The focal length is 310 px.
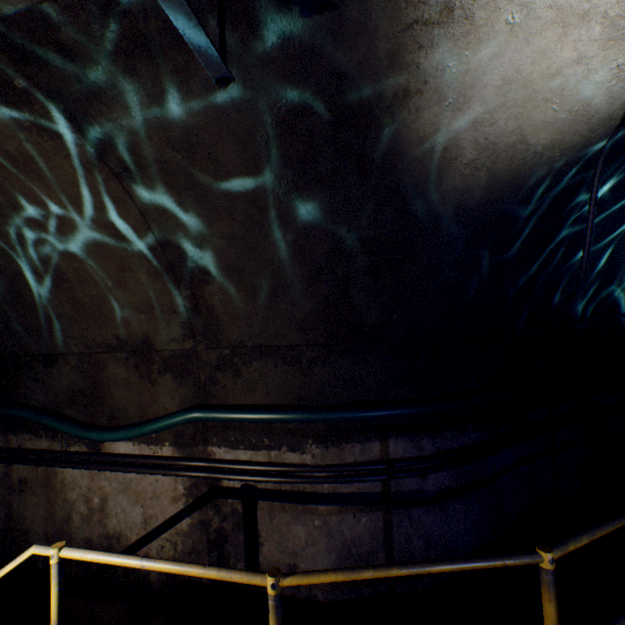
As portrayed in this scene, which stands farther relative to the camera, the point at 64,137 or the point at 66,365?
the point at 66,365

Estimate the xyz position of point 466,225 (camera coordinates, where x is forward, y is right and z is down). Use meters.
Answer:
(2.51, 1.23, -0.70)

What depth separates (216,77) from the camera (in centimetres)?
126

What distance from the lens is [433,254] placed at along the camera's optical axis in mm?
2561

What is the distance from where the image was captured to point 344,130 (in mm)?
1898

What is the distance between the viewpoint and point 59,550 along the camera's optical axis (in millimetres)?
1689

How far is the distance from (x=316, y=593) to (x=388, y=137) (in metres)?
3.69

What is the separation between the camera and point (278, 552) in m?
2.85

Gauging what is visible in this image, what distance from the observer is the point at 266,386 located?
2.89 metres

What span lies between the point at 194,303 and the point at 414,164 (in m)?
2.13

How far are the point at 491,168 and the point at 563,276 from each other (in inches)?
87.8

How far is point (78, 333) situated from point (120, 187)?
1832 millimetres

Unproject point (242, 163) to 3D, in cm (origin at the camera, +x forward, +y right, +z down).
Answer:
(205, -46, -98)

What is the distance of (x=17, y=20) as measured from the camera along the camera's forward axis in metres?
1.44

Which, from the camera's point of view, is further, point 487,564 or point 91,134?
point 91,134

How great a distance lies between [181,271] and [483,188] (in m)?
2.53

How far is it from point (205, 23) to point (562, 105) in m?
2.12

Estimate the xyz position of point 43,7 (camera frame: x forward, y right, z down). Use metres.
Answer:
(1.39, -1.20, -1.36)

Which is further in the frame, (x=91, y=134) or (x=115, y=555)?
(x=91, y=134)

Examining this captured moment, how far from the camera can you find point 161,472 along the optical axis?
3.05 metres

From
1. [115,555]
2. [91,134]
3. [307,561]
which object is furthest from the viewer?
[307,561]

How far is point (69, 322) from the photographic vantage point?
3.26 m

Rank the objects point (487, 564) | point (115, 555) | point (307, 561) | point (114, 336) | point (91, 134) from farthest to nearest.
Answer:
point (114, 336) → point (307, 561) → point (91, 134) → point (115, 555) → point (487, 564)
